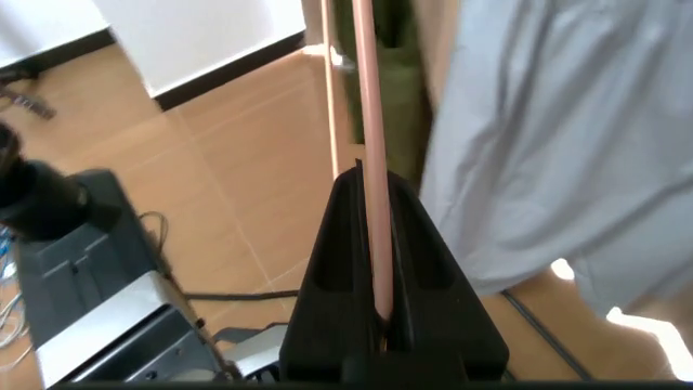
Q1. Give the depth of the spot at pixel (63, 186) relative to the camera. No need to be exact. Reply in plain English.
A1. The spot at pixel (63, 186) has a depth from the camera of 16 inches.

Q2. Give the depth of the spot at pixel (520, 203) relative to the camera. No need to be exact. Reply in plain English.
A2. The spot at pixel (520, 203) has a depth from the camera of 21 inches.

Q3. Give the depth of the spot at pixel (62, 332) relative to the camera. No need to be exact. Reply in plain English.
A3. The spot at pixel (62, 332) has a depth from the camera of 14 inches.

Q4. Give the depth of the spot at pixel (519, 155) relative to the camera. No need to be exact. Reply in plain English.
A4. The spot at pixel (519, 155) has a depth from the camera of 19 inches.

Q5. Give the depth of the spot at pixel (87, 270) relative to the camera. No need to be exact. Reply in plain English.
A5. The spot at pixel (87, 270) has a depth from the camera of 16 inches.

